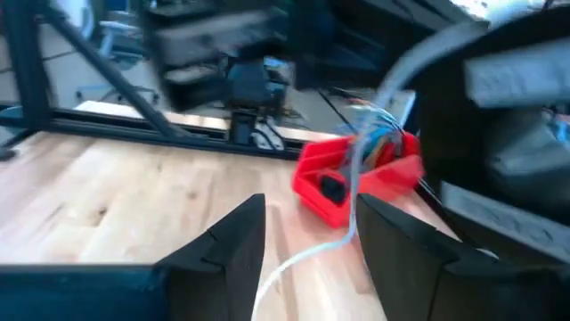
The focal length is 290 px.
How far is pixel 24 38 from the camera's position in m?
0.44

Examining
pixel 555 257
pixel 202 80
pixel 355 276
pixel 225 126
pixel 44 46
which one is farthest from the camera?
pixel 225 126

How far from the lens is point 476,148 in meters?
0.07

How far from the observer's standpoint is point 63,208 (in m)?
0.35

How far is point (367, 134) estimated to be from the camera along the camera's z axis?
0.52 m

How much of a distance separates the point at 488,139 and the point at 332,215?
0.34m

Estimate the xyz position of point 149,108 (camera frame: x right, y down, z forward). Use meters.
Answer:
(-0.243, -0.094, 0.521)

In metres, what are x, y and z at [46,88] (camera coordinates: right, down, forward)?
(-0.401, -0.121, 0.486)

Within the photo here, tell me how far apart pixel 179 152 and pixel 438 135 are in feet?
1.66

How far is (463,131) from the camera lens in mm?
76

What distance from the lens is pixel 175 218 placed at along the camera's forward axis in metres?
0.38

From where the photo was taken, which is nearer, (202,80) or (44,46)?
(202,80)

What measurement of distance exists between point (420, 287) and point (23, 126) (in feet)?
2.10

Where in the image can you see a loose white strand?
(351, 209)

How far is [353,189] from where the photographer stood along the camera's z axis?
14.93 inches

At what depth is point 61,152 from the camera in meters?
0.45

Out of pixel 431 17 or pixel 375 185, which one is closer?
pixel 431 17
